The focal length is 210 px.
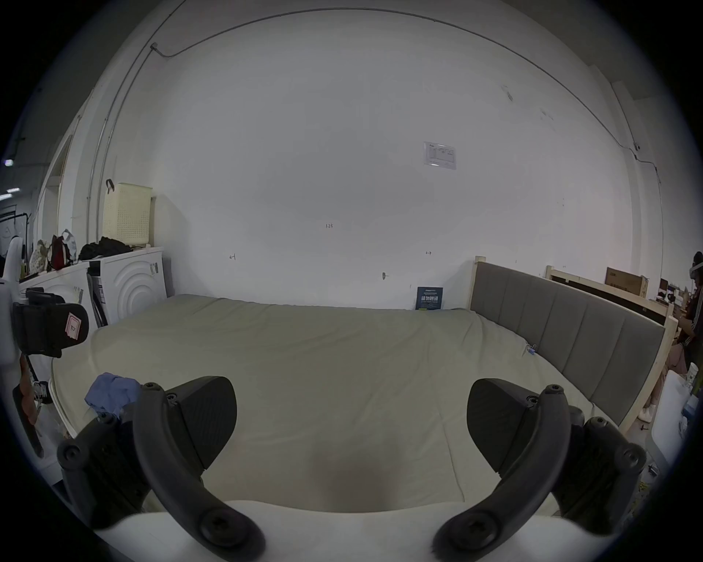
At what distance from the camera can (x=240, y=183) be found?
113.4 centimetres

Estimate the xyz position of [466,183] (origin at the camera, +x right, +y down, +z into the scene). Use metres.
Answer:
(0.743, -0.632, 1.115)

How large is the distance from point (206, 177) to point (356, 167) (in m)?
1.054

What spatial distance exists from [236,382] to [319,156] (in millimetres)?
1221

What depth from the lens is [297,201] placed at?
45.72 inches

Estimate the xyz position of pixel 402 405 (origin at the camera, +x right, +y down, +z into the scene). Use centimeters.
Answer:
(13.0, 31.8, 46.2)

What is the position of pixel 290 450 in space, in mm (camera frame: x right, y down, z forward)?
(-124, 343, 317)

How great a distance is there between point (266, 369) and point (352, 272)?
79.5 centimetres

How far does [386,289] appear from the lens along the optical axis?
1.265 meters

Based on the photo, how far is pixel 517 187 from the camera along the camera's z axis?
1.096 metres

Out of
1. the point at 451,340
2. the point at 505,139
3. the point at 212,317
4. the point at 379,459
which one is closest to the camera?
the point at 379,459

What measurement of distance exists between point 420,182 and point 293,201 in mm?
778

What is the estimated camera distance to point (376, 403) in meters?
0.472

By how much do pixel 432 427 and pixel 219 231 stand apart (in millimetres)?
1513

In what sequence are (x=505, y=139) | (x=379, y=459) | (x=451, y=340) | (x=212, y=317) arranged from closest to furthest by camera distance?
(x=379, y=459) < (x=451, y=340) < (x=212, y=317) < (x=505, y=139)

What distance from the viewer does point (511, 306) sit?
0.780 meters

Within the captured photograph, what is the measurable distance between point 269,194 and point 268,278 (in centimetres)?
52.9

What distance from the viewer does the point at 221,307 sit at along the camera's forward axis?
1025mm

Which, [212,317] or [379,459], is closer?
[379,459]

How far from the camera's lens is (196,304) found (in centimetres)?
102.1

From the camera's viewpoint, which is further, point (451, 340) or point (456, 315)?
point (456, 315)

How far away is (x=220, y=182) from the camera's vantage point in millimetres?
1128

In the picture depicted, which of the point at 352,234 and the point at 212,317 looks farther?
the point at 352,234
